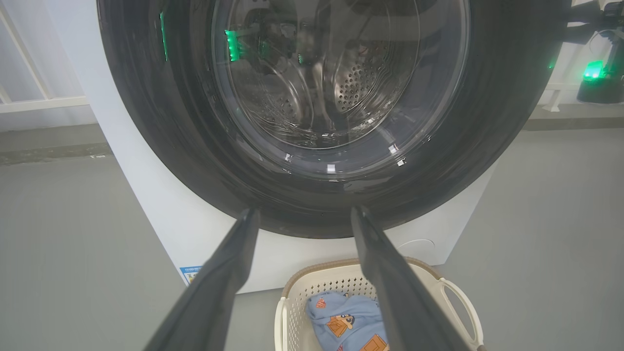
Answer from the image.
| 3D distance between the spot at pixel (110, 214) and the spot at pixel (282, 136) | 68 cm. |
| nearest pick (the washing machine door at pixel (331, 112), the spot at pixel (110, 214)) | The washing machine door at pixel (331, 112). |
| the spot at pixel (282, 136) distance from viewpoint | 35 cm. |
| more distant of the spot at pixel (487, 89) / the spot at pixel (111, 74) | The spot at pixel (487, 89). |
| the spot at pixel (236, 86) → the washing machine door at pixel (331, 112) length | 14 cm. |
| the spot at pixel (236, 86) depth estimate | 29 cm. |
